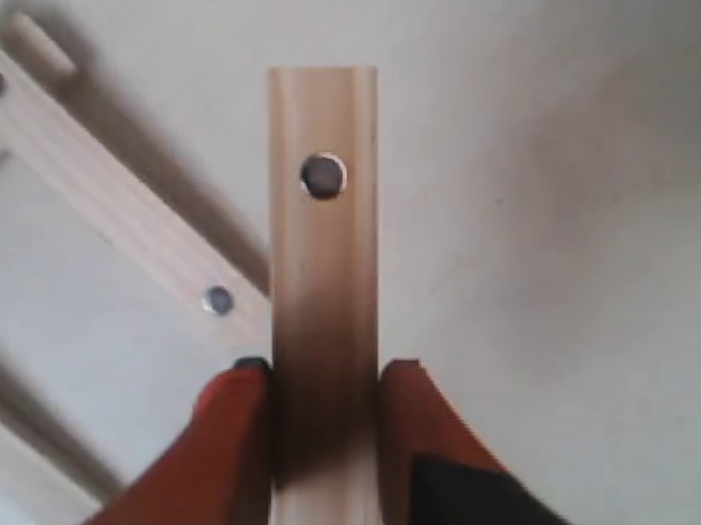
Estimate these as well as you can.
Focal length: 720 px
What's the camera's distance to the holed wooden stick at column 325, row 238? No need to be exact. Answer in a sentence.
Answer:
In camera coordinates, the holed wooden stick at column 325, row 238 has a depth of 0.10 m.
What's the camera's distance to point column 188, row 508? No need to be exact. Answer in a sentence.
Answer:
In camera coordinates, point column 188, row 508 has a depth of 0.07 m.
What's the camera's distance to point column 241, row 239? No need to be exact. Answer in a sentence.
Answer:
In camera coordinates, point column 241, row 239 has a depth of 0.19 m.
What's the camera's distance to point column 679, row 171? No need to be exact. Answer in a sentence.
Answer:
In camera coordinates, point column 679, row 171 has a depth of 0.18 m.
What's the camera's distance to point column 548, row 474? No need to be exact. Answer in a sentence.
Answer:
In camera coordinates, point column 548, row 474 has a depth of 0.19 m.
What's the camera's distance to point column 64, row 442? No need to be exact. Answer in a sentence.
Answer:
In camera coordinates, point column 64, row 442 has a depth of 0.19 m.
